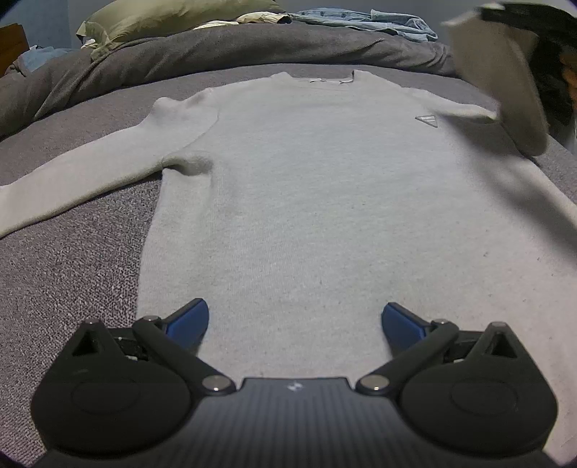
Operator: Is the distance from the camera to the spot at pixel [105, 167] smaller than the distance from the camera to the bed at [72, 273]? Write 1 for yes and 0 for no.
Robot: 0
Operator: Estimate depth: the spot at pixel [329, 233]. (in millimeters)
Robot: Somewhere near 195 mm.
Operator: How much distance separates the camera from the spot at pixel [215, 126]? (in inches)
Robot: Approximately 12.1 in.
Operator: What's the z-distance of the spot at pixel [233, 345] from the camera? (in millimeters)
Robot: 139 mm.
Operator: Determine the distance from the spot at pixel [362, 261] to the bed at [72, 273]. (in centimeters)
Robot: Just about 22.9 cm.
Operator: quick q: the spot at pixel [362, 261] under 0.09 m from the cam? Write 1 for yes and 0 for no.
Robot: 0
